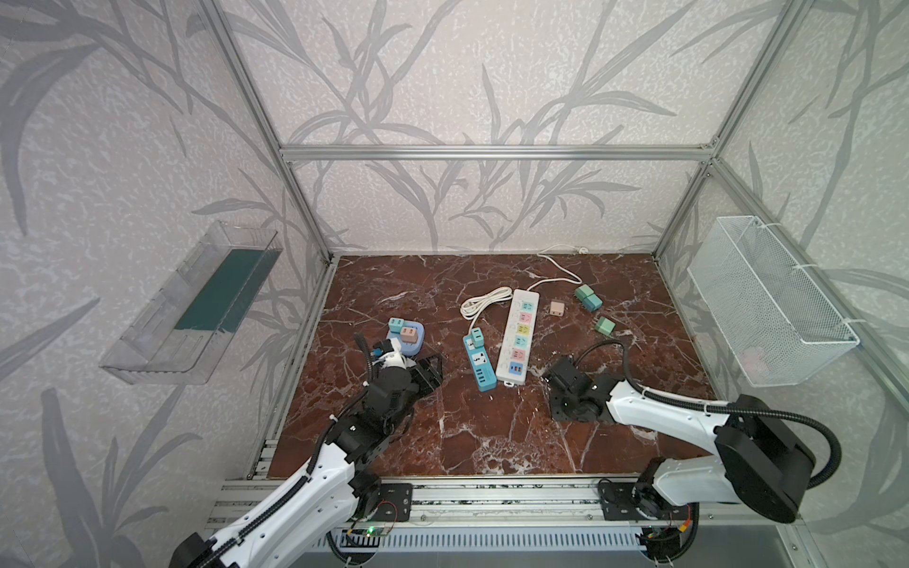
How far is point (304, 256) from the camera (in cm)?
116.0
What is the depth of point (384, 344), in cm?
72.1
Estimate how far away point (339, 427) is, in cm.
58.6
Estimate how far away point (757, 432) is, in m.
0.486
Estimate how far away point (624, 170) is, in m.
1.052
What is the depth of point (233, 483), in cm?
80.4
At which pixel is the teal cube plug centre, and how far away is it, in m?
(396, 324), 0.972 m
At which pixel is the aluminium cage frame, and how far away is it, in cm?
(285, 154), 96.4 cm
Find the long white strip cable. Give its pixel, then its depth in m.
(539, 255), 1.231 m
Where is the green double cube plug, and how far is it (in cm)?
(589, 298), 109.0 cm
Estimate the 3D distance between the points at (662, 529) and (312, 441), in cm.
82.0
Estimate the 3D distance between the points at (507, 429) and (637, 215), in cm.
81.7
